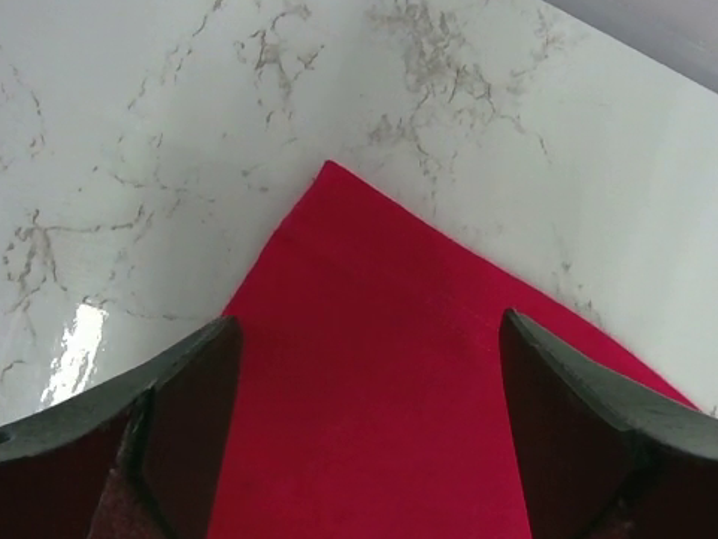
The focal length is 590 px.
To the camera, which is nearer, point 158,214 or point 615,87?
point 158,214

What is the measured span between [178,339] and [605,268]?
0.420 ft

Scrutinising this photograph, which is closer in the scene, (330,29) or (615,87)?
(330,29)

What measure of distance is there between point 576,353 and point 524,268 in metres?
0.061

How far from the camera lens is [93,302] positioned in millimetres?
148

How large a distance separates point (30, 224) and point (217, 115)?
0.053 m

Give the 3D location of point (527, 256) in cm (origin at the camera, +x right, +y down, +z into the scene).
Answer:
(5.1, -0.4, 17.4)

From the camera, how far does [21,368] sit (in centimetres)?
14.6

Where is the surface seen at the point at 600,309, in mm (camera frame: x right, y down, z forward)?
(76, 13, 181)

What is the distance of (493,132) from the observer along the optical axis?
16.9cm

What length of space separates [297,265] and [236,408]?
1.63 inches

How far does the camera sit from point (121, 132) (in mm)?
147

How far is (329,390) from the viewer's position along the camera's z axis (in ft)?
0.533

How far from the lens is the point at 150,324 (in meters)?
0.152

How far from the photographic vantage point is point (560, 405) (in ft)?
0.330

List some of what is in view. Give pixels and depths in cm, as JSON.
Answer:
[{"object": "crimson t-shirt", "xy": [366, 420], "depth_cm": 16.5}]

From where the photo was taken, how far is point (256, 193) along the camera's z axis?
0.510ft
